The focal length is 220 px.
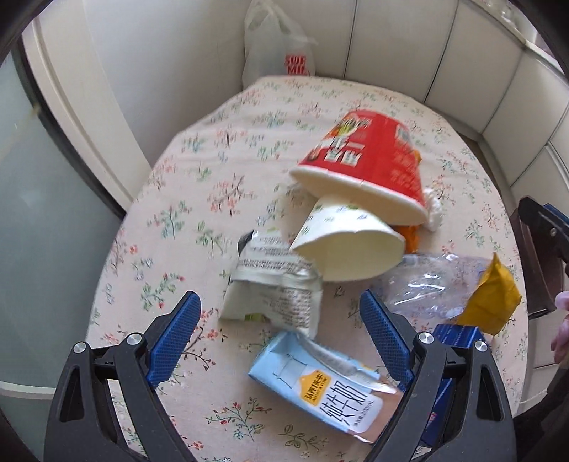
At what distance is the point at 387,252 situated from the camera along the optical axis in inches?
5.55

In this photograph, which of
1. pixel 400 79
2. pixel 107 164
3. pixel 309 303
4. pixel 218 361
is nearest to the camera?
pixel 309 303

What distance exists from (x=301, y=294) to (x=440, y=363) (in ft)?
0.320

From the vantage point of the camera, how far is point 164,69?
1.068 feet

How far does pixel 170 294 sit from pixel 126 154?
0.186 metres

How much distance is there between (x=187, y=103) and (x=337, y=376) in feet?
2.050

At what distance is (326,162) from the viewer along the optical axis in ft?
0.629

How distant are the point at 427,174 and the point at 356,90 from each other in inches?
10.07

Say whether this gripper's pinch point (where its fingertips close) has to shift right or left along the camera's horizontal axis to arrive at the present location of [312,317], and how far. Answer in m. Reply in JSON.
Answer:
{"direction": "right", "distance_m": 0.021}

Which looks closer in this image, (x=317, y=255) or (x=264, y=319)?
(x=317, y=255)

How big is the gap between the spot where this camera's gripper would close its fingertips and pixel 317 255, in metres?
0.040

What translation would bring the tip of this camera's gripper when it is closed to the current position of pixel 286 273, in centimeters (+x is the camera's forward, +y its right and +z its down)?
(1.2, 0.4, -1.0)

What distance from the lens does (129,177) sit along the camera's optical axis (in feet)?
0.763

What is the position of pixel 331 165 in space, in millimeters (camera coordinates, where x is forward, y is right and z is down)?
(188, 47, -63)

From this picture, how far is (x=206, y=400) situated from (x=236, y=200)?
0.207 metres

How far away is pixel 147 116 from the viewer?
34.4cm

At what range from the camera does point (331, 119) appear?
314 mm

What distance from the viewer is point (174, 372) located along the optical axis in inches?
6.09

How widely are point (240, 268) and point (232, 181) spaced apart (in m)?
0.129

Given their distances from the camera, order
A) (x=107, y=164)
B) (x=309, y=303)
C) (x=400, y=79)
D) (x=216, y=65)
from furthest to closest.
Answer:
(x=400, y=79), (x=216, y=65), (x=107, y=164), (x=309, y=303)

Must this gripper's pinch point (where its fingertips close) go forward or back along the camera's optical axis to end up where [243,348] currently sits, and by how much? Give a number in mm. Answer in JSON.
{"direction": "forward", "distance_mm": 39}

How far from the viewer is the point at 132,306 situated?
180 millimetres

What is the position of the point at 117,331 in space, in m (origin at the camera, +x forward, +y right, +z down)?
(0.166, -0.169, 0.100)

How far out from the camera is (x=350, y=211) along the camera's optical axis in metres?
0.166

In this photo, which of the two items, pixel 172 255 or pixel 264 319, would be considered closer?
pixel 264 319

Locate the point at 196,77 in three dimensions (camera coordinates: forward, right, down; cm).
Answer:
(44.3, -22.5, -42.3)

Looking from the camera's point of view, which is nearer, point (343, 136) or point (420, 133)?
point (343, 136)
